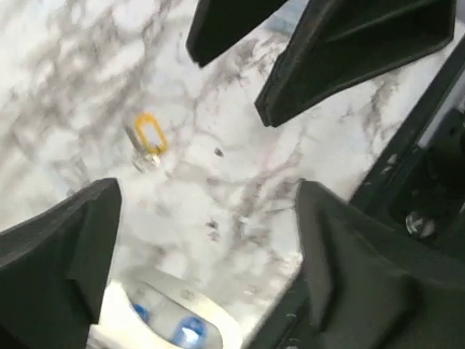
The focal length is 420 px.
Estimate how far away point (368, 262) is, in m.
0.078
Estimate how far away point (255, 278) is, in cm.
40.6
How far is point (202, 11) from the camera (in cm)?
19.8
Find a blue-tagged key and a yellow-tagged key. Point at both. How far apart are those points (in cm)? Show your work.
Blue-tagged key: at (191, 333), depth: about 37.0 cm
Yellow-tagged key: at (142, 120), depth: about 44.8 cm
Gap in the image plane: about 19.9 cm
Depth gap = 44.8 - 37.0 = 7.8 cm
Total distance = sqrt(gap in the image plane^2 + depth gap^2) = sqrt(19.9^2 + 7.8^2) = 21.4 cm
